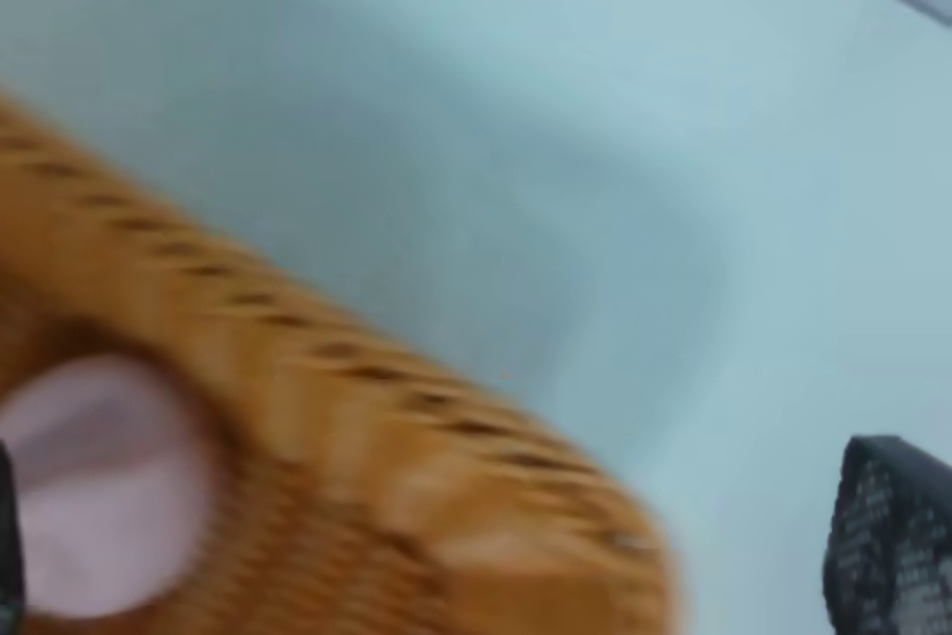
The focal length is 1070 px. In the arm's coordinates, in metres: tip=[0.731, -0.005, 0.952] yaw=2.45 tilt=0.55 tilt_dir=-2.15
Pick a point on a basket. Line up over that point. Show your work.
Basket: pixel (406, 519)
Where the gripper would land: (421, 449)
Gap right in the picture ≈ -0.005 m
Gap up in the picture ≈ -0.022 m
Picture right, in the arm's axes = (cos(yaw), sin(yaw)) = (cos(2.45), sin(2.45)) = (-0.770, 0.638)
Picture up, in the arm's axes = (-sin(yaw), cos(yaw)) = (-0.638, -0.770)
Move = gap right · picture right + gap up · picture up = -0.005 · (-0.770, 0.638) + (-0.022) · (-0.638, -0.770) = (0.018, 0.014) m
Target = tip + move = (0.731, -0.005) + (0.018, 0.014) = (0.749, 0.009) m
Distance to move = √(0.018² + 0.014²) = 0.023 m
Lined up already (within 0.02 m)? 0.023 ≥ 0.02, so no
